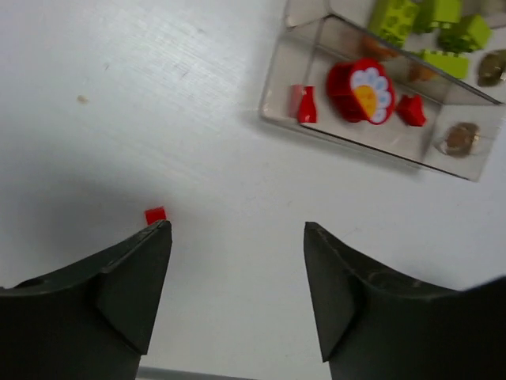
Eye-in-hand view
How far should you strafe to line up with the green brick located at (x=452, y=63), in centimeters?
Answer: 20.5 right
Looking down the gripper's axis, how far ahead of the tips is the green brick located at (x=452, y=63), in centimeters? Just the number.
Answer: 20.8
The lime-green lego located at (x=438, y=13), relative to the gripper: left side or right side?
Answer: right
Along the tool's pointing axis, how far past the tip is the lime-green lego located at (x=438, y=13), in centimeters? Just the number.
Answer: 22.1
